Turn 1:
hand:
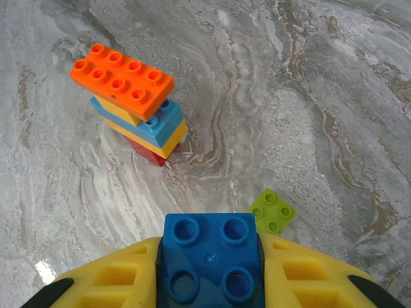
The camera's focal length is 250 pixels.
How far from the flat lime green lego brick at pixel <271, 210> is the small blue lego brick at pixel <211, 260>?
13.5 cm
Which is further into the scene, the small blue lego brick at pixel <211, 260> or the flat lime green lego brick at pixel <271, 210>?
the flat lime green lego brick
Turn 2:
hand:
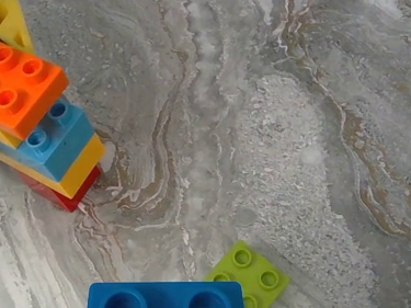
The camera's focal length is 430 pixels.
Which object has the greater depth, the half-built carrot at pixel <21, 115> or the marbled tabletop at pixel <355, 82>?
the marbled tabletop
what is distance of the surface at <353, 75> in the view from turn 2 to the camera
28.7 cm
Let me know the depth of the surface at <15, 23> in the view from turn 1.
35.3 cm
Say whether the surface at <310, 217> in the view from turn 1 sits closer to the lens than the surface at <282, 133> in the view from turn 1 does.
yes
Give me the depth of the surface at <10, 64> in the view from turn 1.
31.9 cm
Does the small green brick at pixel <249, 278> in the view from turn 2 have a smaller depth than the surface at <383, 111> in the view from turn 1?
yes
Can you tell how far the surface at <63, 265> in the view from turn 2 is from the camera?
23.3 cm
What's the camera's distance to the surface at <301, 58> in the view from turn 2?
29.6 cm
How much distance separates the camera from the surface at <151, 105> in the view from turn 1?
15.0 cm
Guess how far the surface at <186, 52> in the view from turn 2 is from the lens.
30.5 cm
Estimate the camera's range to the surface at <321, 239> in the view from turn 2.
23.5 cm
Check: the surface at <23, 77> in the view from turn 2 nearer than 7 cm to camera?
no
